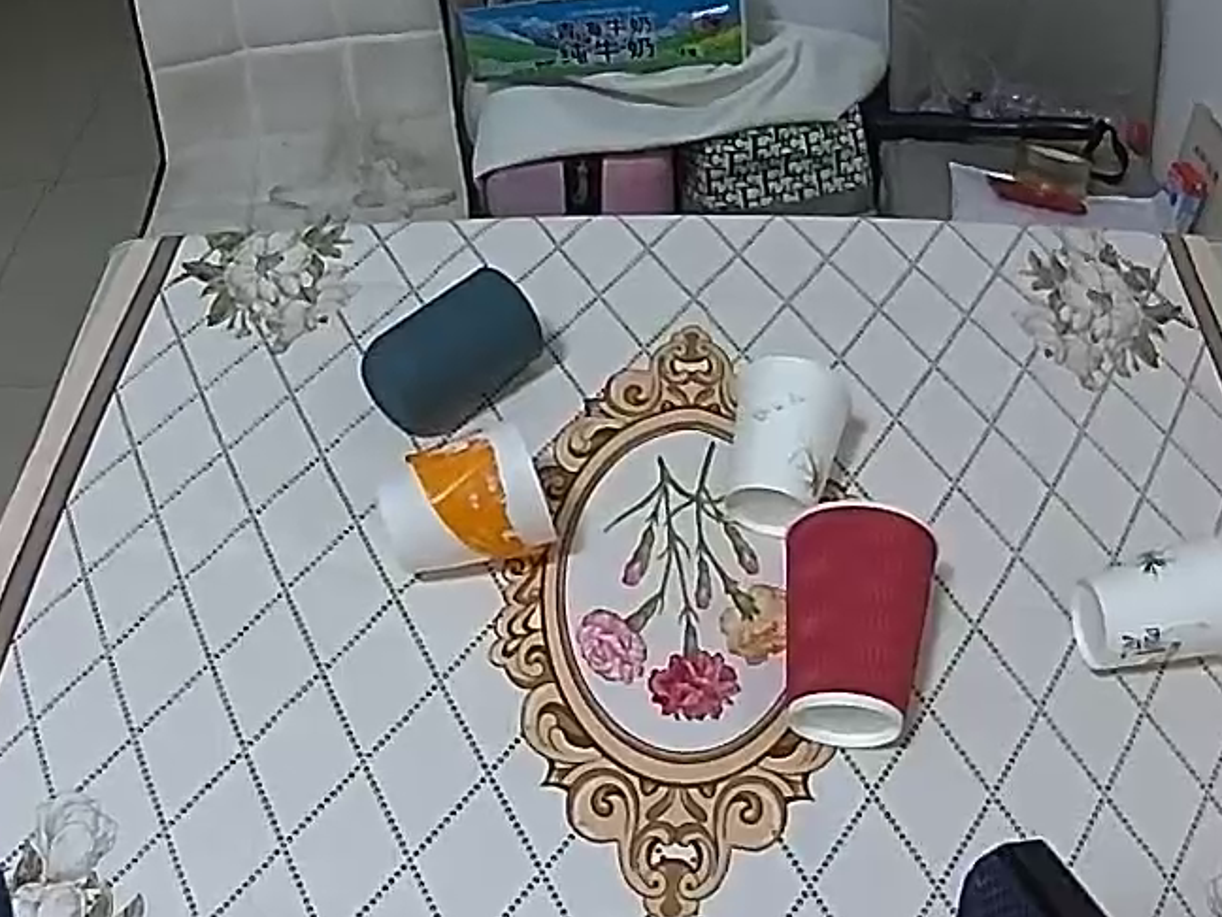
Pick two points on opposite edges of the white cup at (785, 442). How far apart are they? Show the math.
Physical size ~ 10.9 cm
Opposite edges: (770, 534), (800, 357)
Apparent size = sqrt((800 - 770)**2 + (534 - 357)**2) = 180 px
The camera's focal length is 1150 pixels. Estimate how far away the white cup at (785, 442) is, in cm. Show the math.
Depth = focal length * physical size / apparent size = 1150 * 10.9 / 180 = 69.6 cm
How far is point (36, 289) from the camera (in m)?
2.085
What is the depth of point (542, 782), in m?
0.593
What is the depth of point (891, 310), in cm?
78.7
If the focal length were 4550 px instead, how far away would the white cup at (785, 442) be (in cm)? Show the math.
Depth = focal length * physical size / apparent size = 4550 * 10.9 / 180 = 275.5 cm
